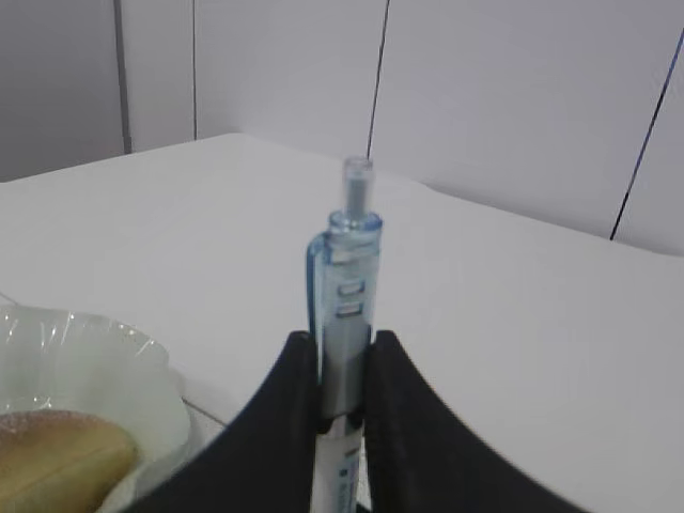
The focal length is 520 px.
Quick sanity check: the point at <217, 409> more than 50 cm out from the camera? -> no
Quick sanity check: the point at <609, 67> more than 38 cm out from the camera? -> yes
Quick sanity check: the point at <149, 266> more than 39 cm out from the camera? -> yes
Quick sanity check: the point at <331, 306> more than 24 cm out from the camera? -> no
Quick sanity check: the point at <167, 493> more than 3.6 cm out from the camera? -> yes
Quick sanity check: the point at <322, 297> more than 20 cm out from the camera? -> no
